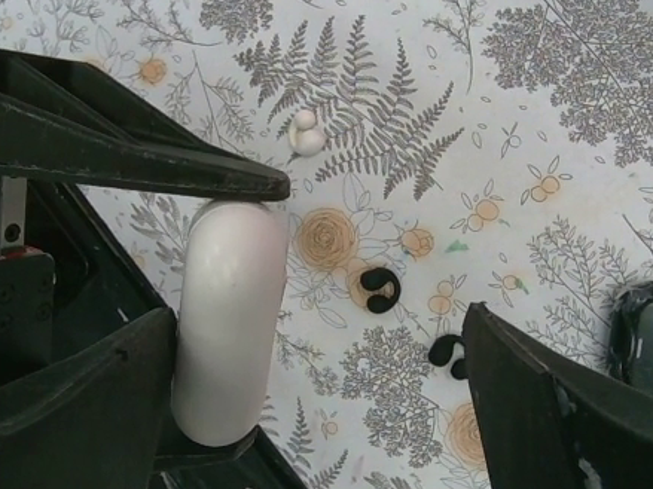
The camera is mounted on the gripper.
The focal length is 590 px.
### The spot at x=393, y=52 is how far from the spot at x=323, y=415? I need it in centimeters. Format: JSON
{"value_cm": 22.7}

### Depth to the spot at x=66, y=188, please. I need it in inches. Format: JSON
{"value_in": 16.9}

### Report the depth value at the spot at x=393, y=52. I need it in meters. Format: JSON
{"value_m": 0.354}

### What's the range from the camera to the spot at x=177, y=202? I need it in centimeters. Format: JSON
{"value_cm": 39.9}

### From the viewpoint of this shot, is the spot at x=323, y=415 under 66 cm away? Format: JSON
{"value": true}

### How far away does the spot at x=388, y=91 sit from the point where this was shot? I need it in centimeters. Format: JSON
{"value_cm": 35.4}

